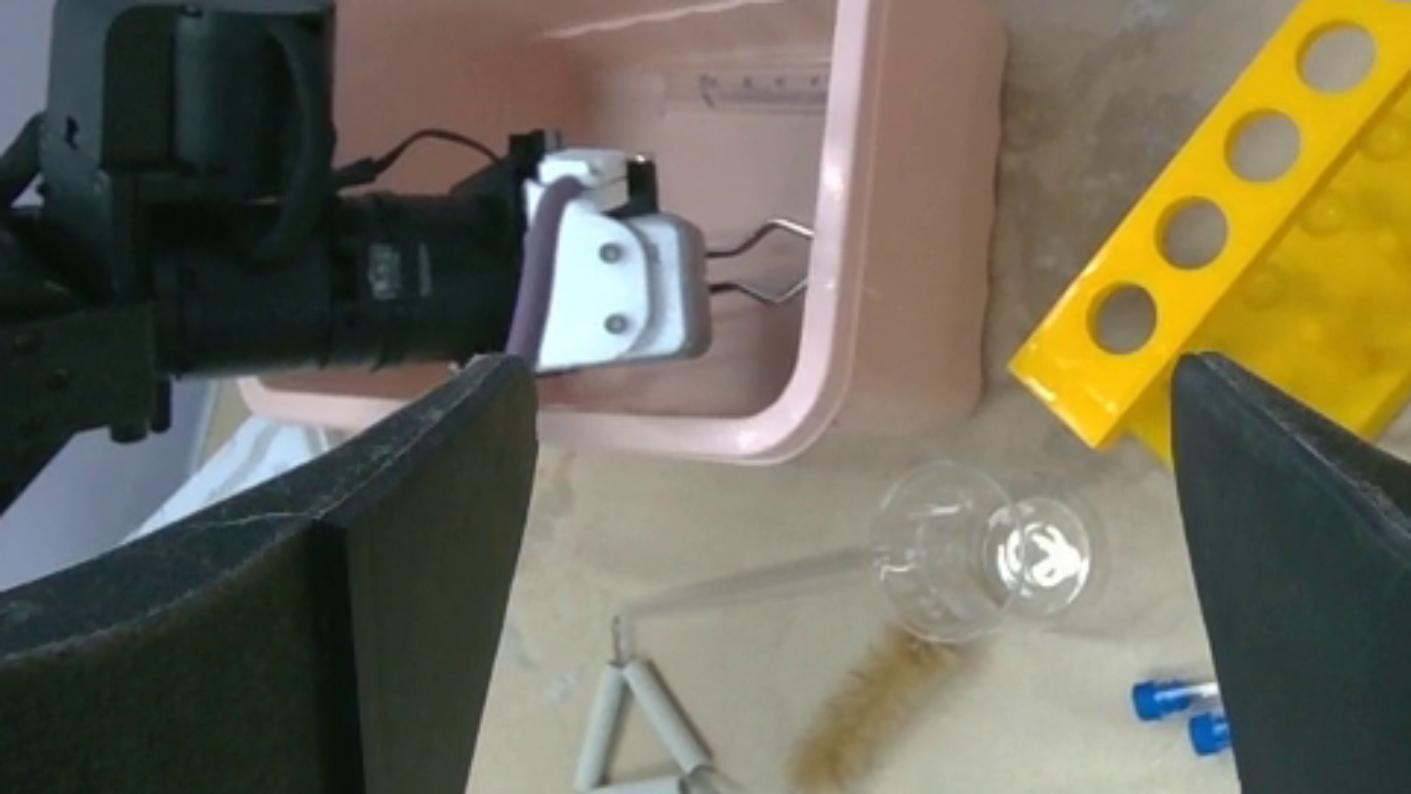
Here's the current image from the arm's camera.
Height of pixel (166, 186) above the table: 265 mm
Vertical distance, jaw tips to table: 315 mm
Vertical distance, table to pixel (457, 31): 86 mm
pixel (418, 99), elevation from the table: 93 mm
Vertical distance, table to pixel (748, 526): 0 mm
